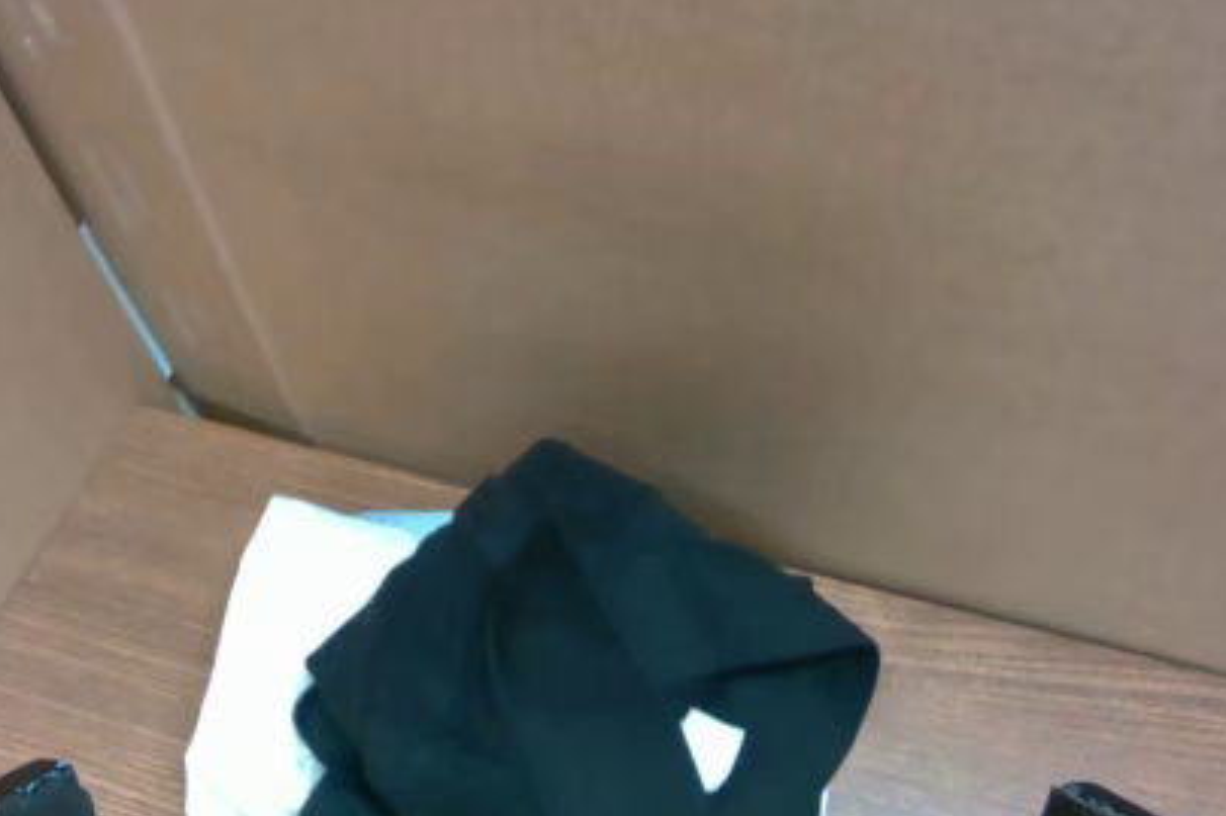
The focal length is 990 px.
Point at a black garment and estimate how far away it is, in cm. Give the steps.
Location: (568, 620)
Edge pixels: (343, 626), (817, 805)
Apparent span = √((817 - 343)² + (805 - 626)²) = 507 px
True span ≈ 21.2 cm
Depth = focal length × true span / apparent span = 990 × 21.2 / 507 = 41.4 cm
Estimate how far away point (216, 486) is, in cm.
63.1
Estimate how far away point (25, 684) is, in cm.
55.5
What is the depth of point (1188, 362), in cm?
36.1
